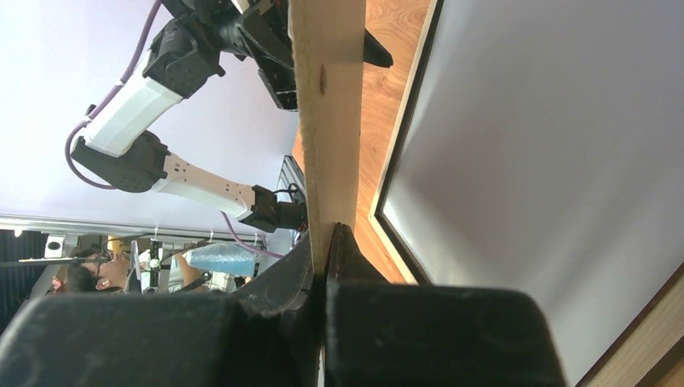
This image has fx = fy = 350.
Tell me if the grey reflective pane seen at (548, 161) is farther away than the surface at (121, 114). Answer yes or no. no
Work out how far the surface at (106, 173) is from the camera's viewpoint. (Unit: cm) 52.7cm
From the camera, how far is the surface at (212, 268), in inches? 44.0in
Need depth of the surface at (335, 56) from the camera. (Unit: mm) 101mm
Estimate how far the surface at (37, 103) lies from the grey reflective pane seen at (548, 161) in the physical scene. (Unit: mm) 1046mm
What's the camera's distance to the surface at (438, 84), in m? 0.377m
